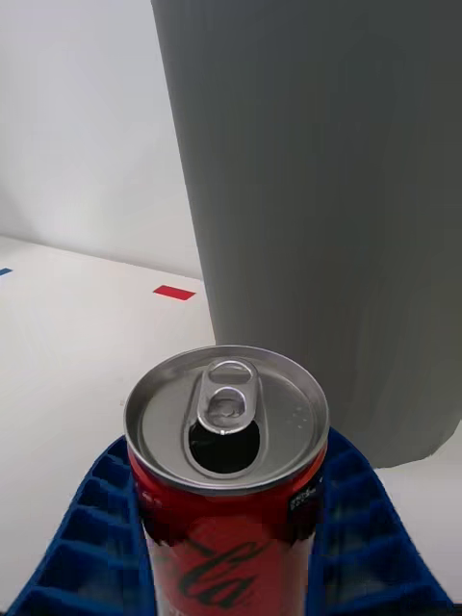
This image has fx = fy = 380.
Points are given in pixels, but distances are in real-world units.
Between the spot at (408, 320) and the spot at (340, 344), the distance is 1 inch.
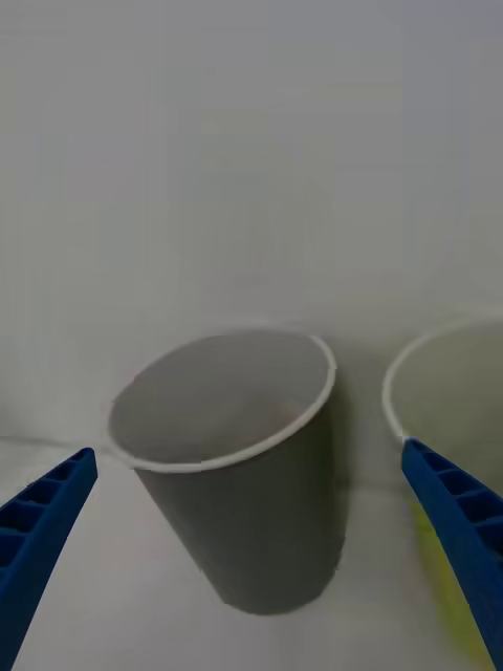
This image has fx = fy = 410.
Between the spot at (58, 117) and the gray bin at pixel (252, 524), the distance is 16 inches.
